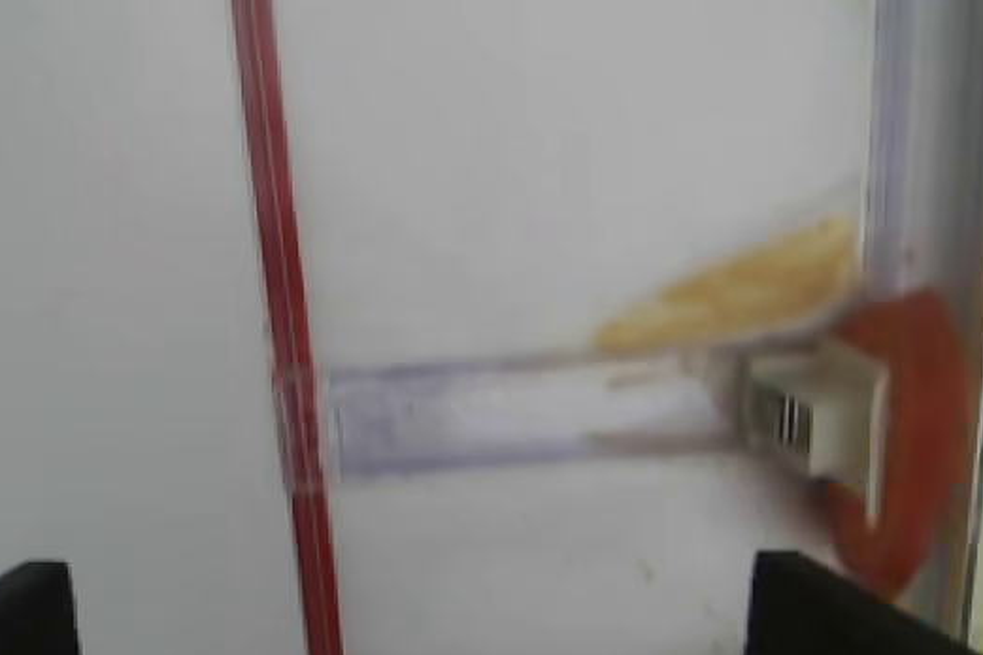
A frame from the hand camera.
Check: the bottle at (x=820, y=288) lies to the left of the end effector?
not found
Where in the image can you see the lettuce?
no lettuce in view
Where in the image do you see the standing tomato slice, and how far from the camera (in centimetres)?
(x=906, y=436), 22.4 centimeters
